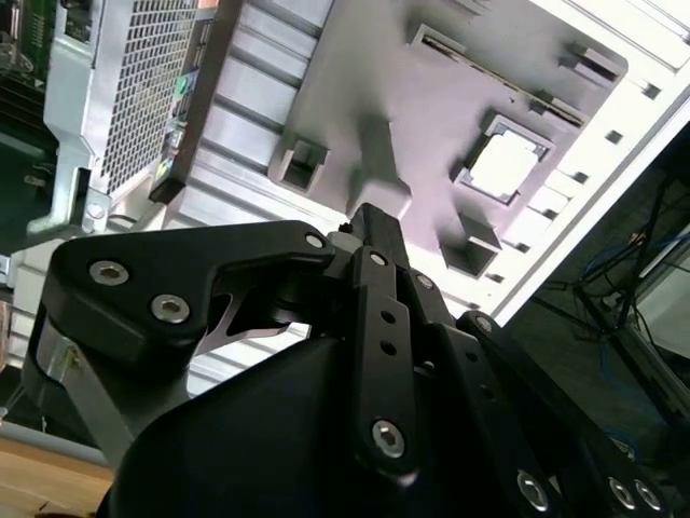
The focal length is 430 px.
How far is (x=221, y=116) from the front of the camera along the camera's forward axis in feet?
1.151

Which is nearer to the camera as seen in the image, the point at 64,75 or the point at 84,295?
the point at 84,295

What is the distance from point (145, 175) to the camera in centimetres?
30.1

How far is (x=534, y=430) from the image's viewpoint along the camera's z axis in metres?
0.099

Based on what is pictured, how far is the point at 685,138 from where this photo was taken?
111.8 centimetres

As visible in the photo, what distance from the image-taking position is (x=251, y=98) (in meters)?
0.343

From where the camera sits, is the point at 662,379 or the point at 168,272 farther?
the point at 662,379

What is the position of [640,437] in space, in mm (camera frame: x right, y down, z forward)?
(1284, 785, 1822)

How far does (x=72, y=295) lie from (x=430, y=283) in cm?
9.6

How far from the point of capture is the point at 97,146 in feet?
0.686

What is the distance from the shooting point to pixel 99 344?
7.2 centimetres

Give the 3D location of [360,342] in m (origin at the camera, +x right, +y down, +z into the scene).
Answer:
(0.003, 0.017, 0.084)

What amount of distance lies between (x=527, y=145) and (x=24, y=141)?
409 mm

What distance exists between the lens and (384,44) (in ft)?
1.029

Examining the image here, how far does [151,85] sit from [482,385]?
24.5 centimetres

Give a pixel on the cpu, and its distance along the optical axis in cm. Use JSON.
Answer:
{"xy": [505, 167], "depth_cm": 34.2}

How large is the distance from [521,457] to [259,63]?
0.330m

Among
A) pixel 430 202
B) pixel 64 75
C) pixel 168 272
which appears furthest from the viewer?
pixel 430 202
